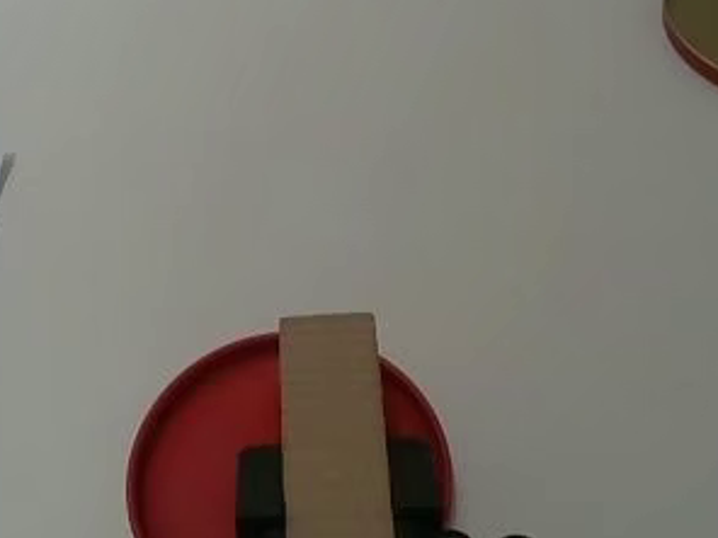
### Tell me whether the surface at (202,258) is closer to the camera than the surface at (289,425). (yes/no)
no

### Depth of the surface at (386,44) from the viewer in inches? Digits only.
10.8

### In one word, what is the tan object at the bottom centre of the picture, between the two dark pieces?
Block

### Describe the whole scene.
A tan block sits between two black gripper fingers above a round red dish on a plain pale surface. Part of a round gold-coloured object with a reddish rim shows in one corner, and the tip of a thin grey object pokes in at the left edge.

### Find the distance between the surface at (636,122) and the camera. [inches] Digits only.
10.3

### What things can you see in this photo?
Red dish, tan block, black gripper fingers, gold round object, thin grey object

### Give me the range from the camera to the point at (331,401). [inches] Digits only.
6.7

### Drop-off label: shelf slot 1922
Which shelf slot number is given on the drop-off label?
Slot 1922

